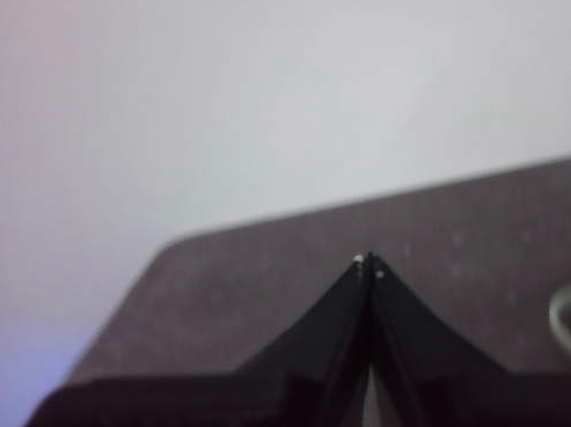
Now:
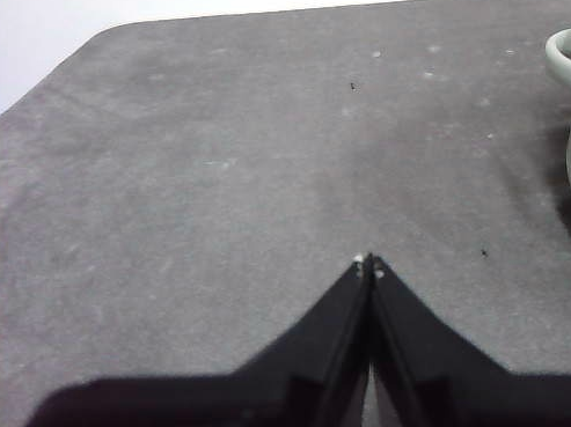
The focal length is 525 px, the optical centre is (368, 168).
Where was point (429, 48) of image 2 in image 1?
[452, 240]
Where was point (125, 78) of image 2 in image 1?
[188, 299]
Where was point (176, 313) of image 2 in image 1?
out of view
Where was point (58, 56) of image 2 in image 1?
[125, 270]
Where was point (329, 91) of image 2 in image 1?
hidden
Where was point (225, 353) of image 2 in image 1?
out of view
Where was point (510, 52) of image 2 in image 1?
[527, 241]
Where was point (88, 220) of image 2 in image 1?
out of view
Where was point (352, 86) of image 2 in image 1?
hidden
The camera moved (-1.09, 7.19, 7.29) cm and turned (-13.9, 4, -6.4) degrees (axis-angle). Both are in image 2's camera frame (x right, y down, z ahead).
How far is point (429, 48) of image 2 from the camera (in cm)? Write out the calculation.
Same point in image 1: (452, 240)
Lens distortion: small
With the camera's turn undone = (452, 240) rotated by (13.9, -4, 6.4) degrees = (413, 119)
Disparity in y = 119 - 48 = 71 px
Pixels from centre = 119 - 168 = -49 px
Depth = (focal length * move down - pixels from centre * move ahead) / disparity = (525 * 7.19 - (-49) * 7.29) / 71 = (3774.75 - (-357.21)) / 71 = 4131.96 / 71 = 58.2 cm
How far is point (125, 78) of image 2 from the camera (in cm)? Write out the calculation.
Same point in image 1: (188, 299)
Lens distortion: small
With the camera's turn undone = (188, 299) rotated by (13.9, -4, 6.4) degrees = (145, 148)
Disparity in y = 148 - 78 = 70 px
Pixels from centre = 148 - 168 = -20 px
Depth = (focal length * move down - pixels from centre * move ahead) / disparity = (525 * 7.19 - (-20) * 7.29) / 70 = (3774.75 - (-145.8)) / 70 = 3920.55 / 70 = 56.0 cm
